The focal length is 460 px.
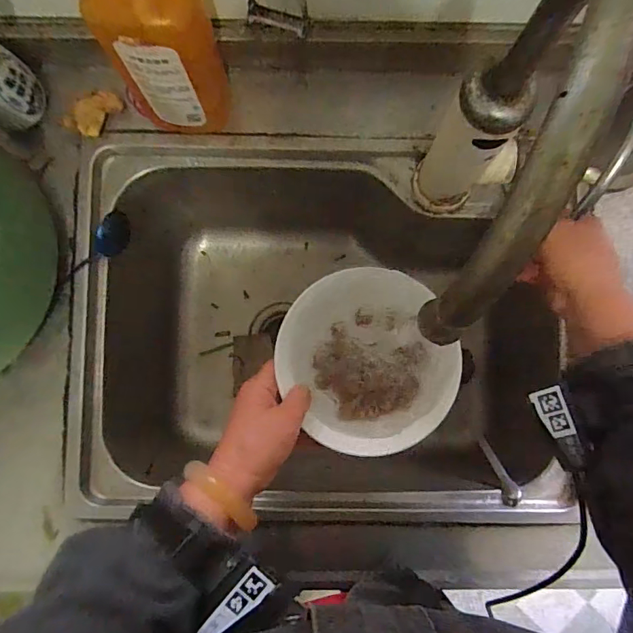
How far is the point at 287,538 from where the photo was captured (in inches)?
20.03

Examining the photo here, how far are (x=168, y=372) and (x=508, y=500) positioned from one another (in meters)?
0.51

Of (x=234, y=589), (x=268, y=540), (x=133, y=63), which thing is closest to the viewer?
(x=234, y=589)

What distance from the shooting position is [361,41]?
0.52 meters

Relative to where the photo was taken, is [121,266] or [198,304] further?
[198,304]

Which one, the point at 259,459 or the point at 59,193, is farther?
the point at 59,193

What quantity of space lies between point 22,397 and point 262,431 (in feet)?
1.05

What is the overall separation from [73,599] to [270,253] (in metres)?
0.56

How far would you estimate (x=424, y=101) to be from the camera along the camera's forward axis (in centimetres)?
53.6

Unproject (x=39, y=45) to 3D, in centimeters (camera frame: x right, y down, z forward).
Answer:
(-30.0, -29.3, 53.1)

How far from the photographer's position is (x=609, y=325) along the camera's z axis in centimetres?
34.7

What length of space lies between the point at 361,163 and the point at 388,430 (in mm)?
310

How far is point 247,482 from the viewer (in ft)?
1.19

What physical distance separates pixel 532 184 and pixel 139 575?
332 mm

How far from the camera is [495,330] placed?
0.68 m

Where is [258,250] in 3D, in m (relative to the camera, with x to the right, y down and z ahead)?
(-0.093, -0.105, 0.758)

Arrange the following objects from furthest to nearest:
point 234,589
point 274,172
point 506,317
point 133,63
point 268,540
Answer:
1. point 274,172
2. point 506,317
3. point 268,540
4. point 133,63
5. point 234,589

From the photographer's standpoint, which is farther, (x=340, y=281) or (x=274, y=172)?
(x=274, y=172)

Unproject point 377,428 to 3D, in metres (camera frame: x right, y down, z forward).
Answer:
(0.058, 0.106, 0.426)

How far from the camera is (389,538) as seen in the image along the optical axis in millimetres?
503

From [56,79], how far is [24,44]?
41 millimetres

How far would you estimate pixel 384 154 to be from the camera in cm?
54.4

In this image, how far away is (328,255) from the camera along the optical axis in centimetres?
76.8
